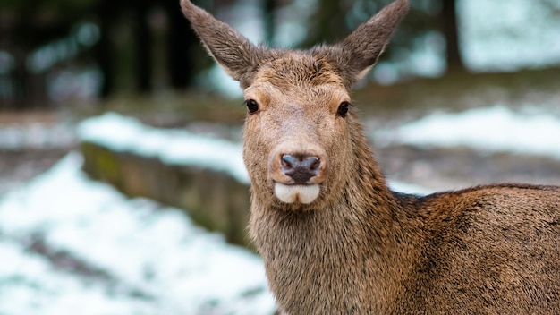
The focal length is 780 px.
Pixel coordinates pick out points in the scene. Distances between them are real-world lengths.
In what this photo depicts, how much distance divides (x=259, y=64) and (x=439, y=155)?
19.5 ft

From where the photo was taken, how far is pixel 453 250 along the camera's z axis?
4215 millimetres

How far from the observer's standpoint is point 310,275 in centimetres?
422

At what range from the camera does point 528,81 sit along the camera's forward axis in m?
14.6

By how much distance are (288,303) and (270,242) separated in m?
0.35

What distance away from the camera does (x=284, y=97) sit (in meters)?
4.23

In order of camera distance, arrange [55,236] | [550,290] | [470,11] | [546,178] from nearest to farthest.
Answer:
[550,290] < [546,178] < [55,236] < [470,11]

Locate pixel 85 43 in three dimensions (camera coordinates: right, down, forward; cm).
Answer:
(-650, -381, 2595)

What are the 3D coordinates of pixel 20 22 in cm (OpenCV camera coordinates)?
(-799, -414, 2386)

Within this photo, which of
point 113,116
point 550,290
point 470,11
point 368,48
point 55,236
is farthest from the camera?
point 470,11

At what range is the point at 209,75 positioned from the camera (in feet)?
90.0

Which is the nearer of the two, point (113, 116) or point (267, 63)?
point (267, 63)

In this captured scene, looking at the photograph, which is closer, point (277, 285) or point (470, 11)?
point (277, 285)

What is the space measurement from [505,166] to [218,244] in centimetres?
337

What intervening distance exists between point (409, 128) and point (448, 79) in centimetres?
441

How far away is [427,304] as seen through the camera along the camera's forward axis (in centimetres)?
414

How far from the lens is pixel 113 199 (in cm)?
1051

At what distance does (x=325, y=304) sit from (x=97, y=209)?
6.52 metres

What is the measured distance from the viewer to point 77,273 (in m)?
8.35

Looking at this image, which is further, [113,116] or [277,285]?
[113,116]

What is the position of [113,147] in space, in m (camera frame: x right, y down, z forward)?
(-2.37, -0.15, 11.05)

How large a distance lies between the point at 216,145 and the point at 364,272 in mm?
5403

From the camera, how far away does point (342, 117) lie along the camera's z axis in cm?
429
